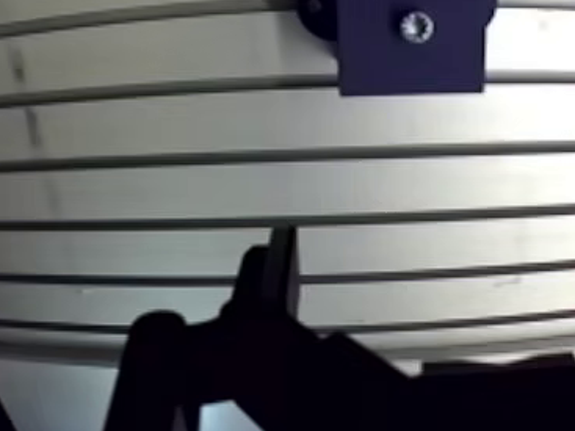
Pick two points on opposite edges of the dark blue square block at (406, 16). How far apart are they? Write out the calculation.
Actual size ≈ 7.7 cm
Edges: (338, 19), (493, 13)
Apparent size = √((493 - 338)² + (19 - 13)²) = 155 px
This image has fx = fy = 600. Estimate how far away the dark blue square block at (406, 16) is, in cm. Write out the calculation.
Depth = focal length · actual size / apparent size = 600 · 7.7 / 155 = 29.8 cm
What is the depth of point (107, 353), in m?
0.466
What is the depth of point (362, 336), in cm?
46.2
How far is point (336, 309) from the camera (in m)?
0.451
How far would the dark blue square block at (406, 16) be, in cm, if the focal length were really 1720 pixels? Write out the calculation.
Depth = focal length · actual size / apparent size = 1720 · 7.7 / 155 = 85.4 cm
